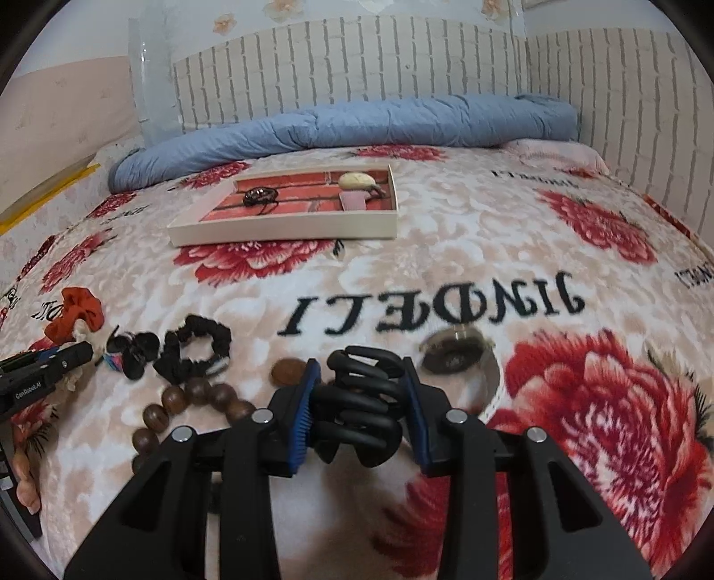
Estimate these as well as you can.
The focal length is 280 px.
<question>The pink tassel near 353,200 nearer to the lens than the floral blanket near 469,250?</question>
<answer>no</answer>
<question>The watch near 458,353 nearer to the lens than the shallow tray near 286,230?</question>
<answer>yes</answer>
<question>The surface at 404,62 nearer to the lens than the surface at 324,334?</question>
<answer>no</answer>
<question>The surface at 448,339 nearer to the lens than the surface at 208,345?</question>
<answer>yes</answer>
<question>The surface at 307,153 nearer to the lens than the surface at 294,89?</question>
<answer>yes</answer>
